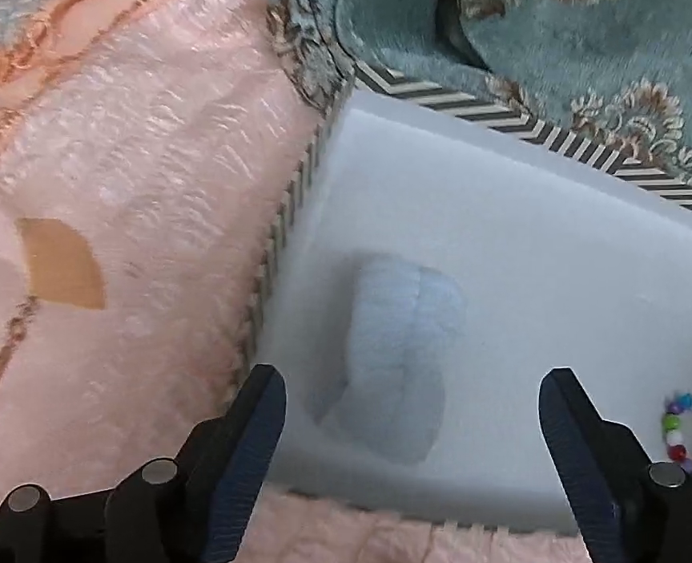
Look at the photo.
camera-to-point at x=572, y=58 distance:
30 centimeters
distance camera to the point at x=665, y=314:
26 centimeters
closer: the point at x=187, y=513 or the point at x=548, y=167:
the point at x=187, y=513
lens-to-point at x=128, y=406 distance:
20 centimeters
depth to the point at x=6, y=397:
19 centimeters
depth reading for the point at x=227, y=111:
28 centimeters
